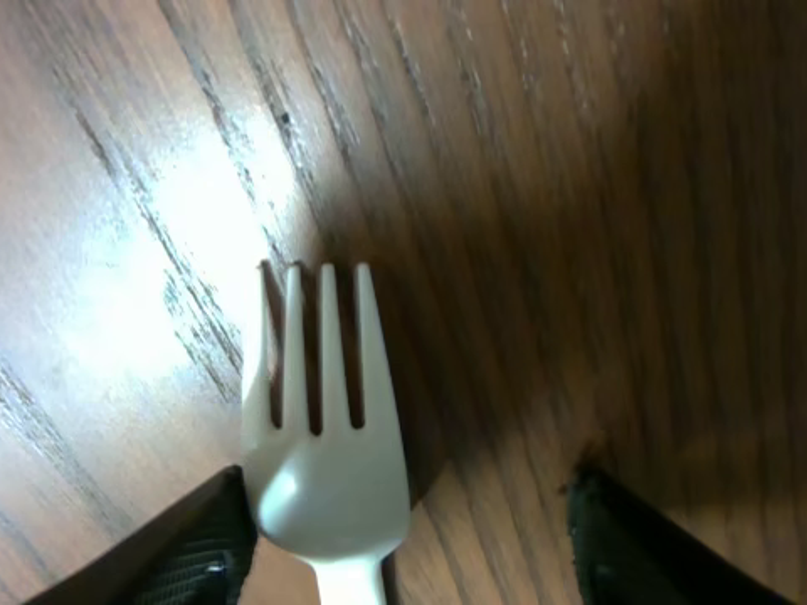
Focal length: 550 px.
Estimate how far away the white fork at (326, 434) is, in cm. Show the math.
Actual span ≈ 2.5 cm
Opposite edges: (243, 440), (399, 429)
Span in the image = √((399 − 243)² + (440 − 429)²) = 156 px
Depth = focal length × actual span ÷ span in the image = 550 × 2.5 ÷ 156 = 8.8 cm
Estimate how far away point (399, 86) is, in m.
0.069
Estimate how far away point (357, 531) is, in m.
0.086
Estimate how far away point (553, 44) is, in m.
0.066
